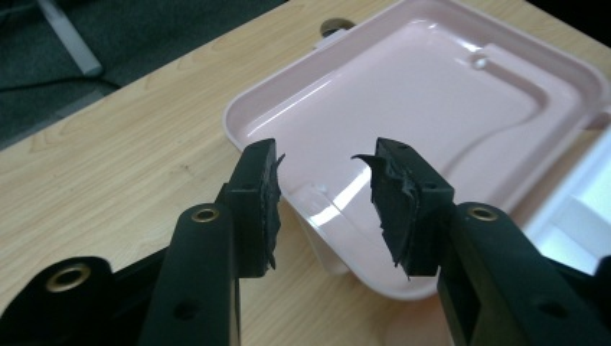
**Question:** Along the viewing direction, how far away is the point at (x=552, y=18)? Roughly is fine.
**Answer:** Around 0.43 m

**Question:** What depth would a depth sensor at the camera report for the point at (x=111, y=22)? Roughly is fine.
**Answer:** Around 1.29 m

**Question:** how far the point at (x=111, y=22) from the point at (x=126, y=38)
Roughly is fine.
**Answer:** Around 0.12 m

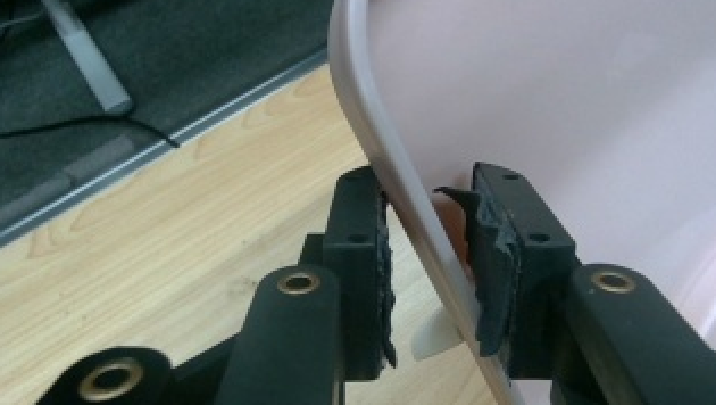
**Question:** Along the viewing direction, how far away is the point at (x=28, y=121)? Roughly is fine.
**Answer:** Around 1.29 m

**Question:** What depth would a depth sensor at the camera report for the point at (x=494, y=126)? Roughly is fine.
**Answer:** Around 0.15 m

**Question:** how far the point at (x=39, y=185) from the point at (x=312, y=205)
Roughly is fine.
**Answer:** Around 1.10 m

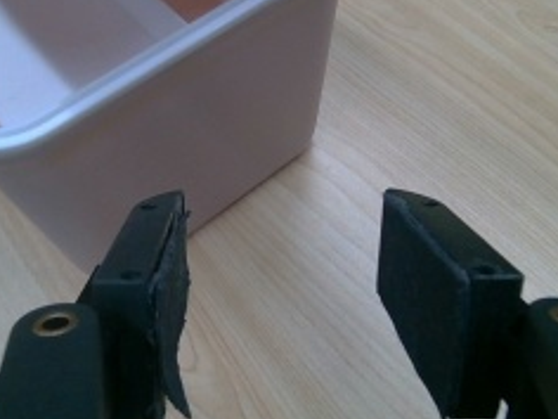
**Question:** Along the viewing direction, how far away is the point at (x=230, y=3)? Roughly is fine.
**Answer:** Around 0.16 m

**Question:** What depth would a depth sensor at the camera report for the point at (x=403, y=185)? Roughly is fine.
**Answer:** Around 0.28 m

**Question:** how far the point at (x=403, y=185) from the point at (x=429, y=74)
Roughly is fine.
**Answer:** Around 0.08 m

